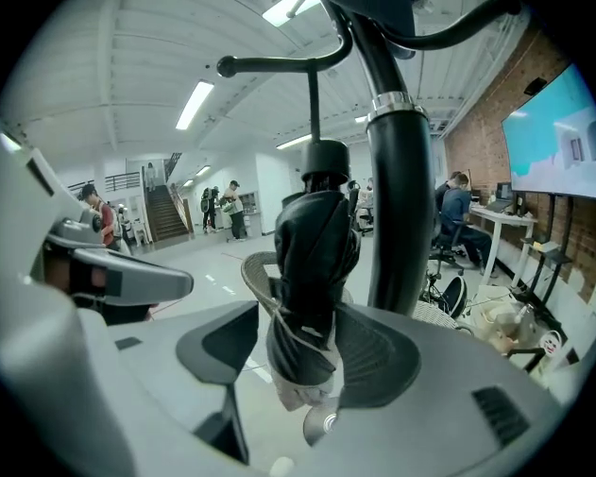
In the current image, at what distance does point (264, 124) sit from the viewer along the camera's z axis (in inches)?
111.64

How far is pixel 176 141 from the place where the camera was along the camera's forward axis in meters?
2.444

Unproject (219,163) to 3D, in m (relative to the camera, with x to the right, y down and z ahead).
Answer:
(-2.731, -2.597, 4.260)

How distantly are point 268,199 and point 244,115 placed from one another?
2274 mm

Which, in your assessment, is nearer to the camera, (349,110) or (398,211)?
(398,211)

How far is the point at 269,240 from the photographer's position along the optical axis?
11.743 feet

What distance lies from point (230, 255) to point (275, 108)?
10.469 feet

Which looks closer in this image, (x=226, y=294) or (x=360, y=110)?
(x=226, y=294)

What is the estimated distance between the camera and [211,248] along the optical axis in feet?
11.081

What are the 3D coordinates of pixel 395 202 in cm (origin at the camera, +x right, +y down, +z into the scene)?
(7.0, -2.6, 9.0)

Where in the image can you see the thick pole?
(397, 214)

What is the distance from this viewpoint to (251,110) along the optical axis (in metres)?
2.170

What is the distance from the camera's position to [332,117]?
2773 millimetres

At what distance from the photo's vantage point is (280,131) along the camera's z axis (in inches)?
132.81

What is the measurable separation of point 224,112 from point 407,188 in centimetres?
336.5

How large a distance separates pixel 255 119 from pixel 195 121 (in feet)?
4.223

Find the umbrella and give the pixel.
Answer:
(316,252)

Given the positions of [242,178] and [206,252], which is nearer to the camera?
[206,252]

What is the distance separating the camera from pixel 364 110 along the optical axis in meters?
2.347
